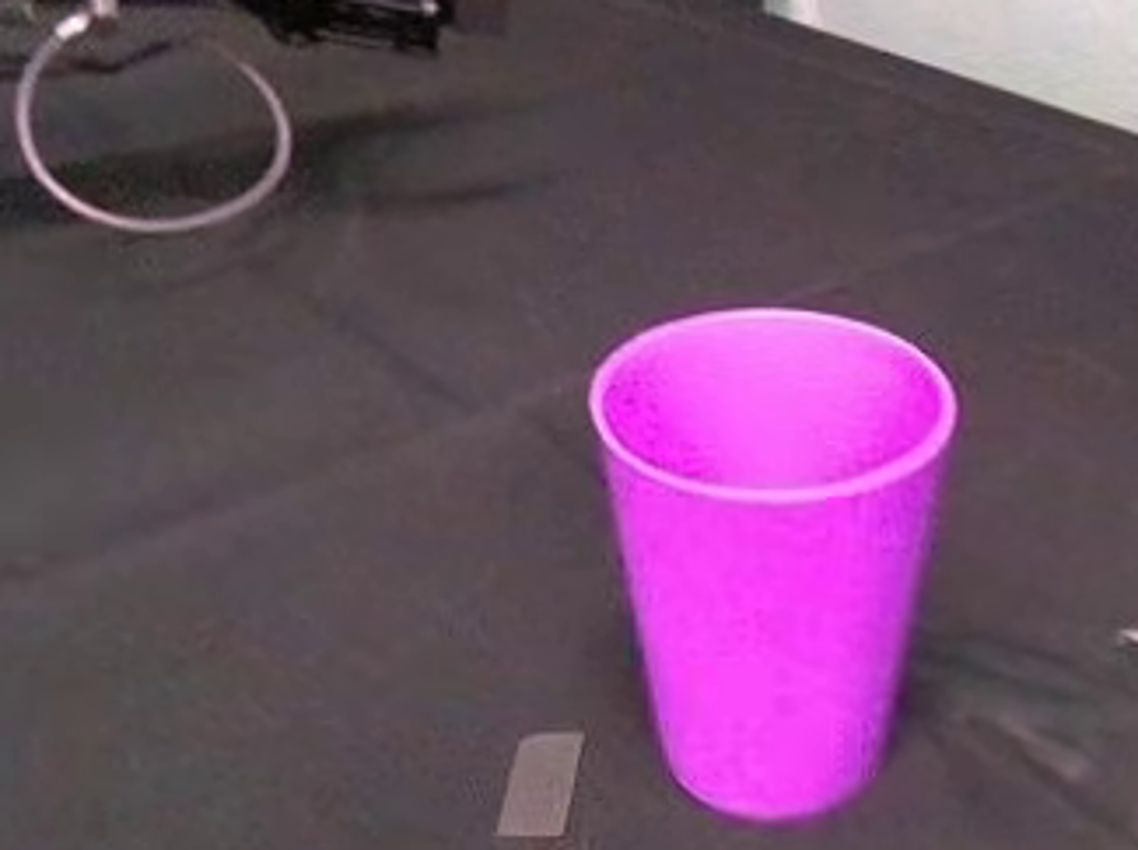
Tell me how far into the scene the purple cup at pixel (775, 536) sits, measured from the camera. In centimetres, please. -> 21.7 cm
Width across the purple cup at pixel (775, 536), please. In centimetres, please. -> 5.4 cm
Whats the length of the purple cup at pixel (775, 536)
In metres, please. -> 0.095 m
